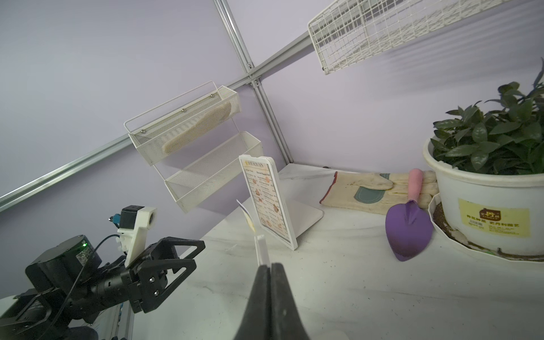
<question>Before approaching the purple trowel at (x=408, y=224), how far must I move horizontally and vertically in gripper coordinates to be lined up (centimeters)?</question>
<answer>right 25.4 cm / down 15.7 cm</answer>
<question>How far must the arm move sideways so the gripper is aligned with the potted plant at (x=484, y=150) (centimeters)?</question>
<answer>right 24.9 cm</answer>
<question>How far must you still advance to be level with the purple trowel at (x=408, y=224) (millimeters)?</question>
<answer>206 mm</answer>
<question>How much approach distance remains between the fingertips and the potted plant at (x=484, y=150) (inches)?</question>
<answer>5.7 in</answer>
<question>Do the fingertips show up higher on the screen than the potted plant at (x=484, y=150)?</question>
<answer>no</answer>
